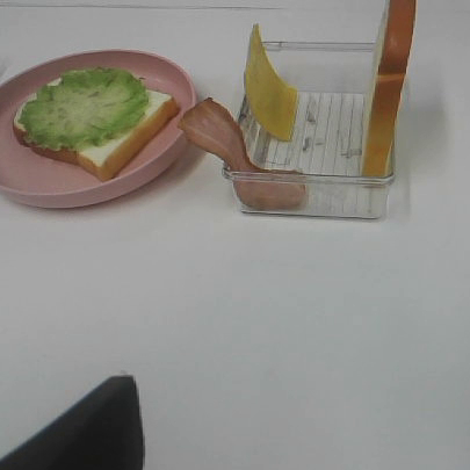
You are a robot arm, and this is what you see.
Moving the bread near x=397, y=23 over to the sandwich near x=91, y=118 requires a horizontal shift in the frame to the left.
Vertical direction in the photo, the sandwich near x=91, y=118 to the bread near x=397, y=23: up.
